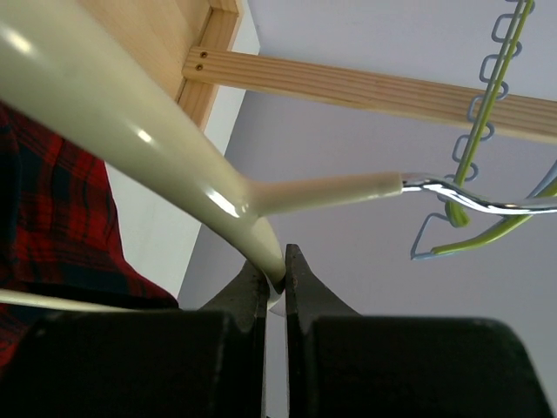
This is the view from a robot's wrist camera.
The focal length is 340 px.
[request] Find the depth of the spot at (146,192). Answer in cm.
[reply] Estimated at 48.5 cm.
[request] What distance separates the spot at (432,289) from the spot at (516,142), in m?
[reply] Around 0.358 m, point to point.
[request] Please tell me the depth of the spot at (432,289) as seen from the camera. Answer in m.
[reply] Estimated at 0.671 m.
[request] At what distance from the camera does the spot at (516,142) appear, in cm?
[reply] About 70.6 cm from the camera.
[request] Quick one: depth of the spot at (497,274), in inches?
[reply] Somewhere near 26.0 in.
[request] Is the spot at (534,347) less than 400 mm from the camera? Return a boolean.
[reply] False
